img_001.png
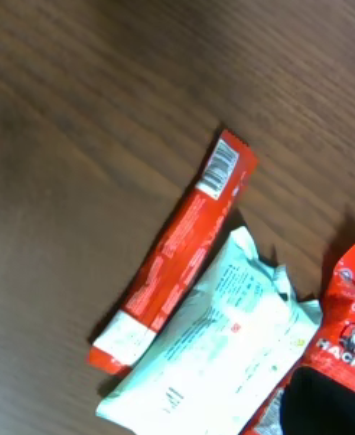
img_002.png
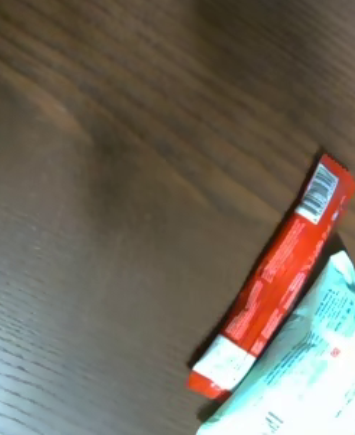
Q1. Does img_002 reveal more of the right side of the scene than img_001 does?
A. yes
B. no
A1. B. no

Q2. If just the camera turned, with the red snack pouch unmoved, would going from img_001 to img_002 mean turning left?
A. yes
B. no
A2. A. yes

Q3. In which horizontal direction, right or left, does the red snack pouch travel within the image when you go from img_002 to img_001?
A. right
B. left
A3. B. left

